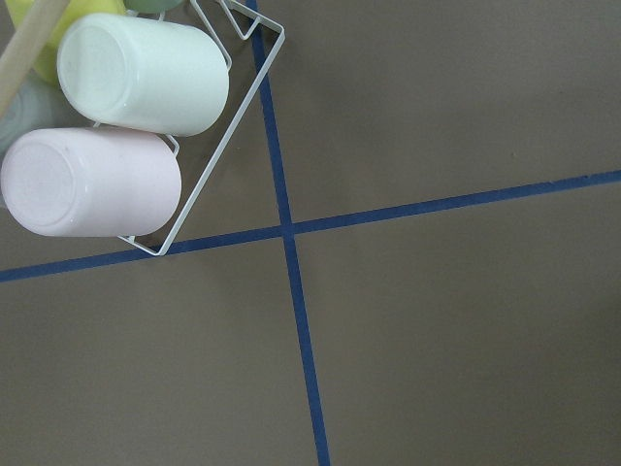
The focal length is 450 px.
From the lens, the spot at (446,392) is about 0.387 meters away.
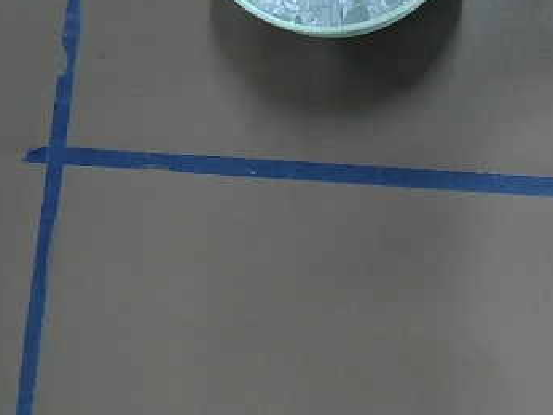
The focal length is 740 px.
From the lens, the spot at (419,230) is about 0.375 meters away.
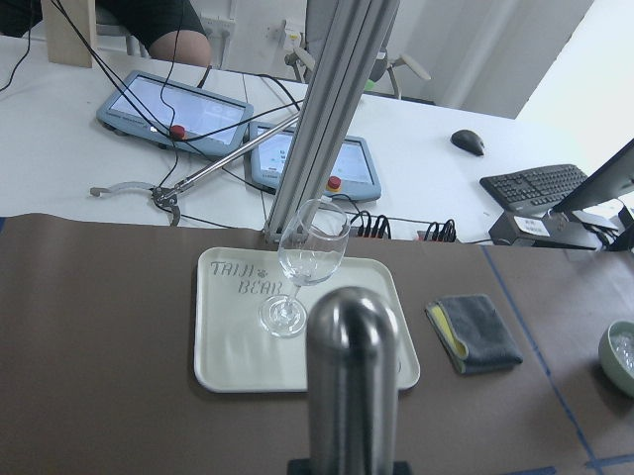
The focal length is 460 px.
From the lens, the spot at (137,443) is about 0.486 meters away.
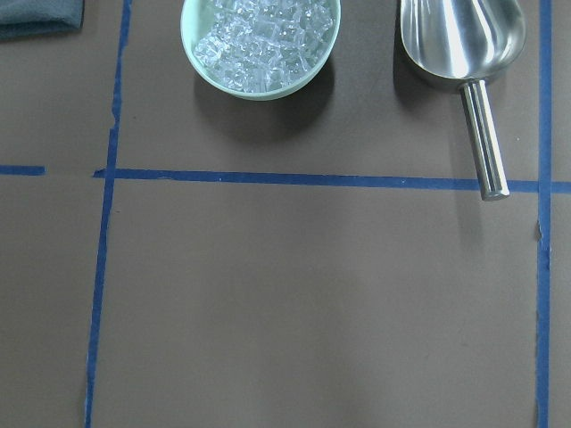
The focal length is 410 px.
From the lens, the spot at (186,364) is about 0.384 meters away.
